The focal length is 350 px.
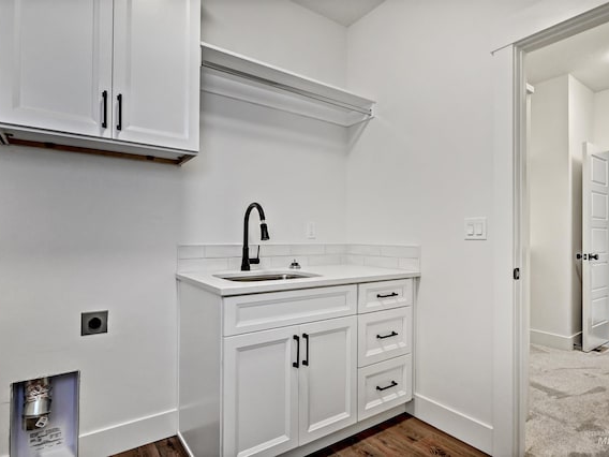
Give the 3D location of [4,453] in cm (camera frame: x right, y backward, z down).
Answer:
(-131, -150, 98)

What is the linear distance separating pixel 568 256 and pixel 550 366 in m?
1.11

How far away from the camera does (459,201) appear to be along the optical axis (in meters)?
2.01

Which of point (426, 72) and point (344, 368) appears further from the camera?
point (426, 72)

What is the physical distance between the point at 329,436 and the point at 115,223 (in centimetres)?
154

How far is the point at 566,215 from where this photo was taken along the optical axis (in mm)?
3527

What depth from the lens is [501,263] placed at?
5.91 feet

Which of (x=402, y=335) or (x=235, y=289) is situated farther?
(x=402, y=335)

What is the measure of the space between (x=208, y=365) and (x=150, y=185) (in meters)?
0.98

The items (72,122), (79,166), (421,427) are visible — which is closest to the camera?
(72,122)

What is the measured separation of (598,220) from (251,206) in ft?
12.0

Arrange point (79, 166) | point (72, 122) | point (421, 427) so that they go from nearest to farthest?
point (72, 122), point (79, 166), point (421, 427)

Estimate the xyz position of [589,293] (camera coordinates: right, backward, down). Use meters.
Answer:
(2.72, -3.48, 0.62)

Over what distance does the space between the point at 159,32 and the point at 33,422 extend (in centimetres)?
185

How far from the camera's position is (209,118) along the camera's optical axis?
2.06 meters

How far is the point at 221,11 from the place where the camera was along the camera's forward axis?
2.13 m

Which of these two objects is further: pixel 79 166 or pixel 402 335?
pixel 402 335

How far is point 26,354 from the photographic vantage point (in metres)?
1.54

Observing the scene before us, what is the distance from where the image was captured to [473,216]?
1.93 meters

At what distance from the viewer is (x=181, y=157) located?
5.86 ft

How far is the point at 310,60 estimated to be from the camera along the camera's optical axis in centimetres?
255

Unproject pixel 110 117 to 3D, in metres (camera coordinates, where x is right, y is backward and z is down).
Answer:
(-0.81, -1.45, -0.46)

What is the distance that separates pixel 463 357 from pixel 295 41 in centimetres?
228
